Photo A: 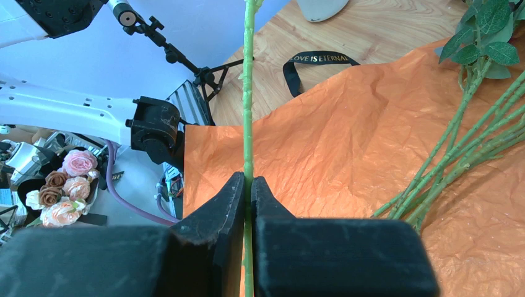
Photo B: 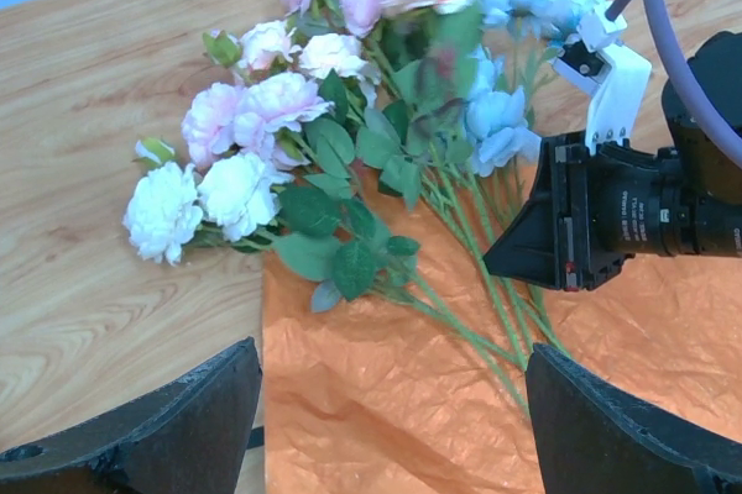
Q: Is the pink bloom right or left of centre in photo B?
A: left
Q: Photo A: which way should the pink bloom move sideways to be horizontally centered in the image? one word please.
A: right
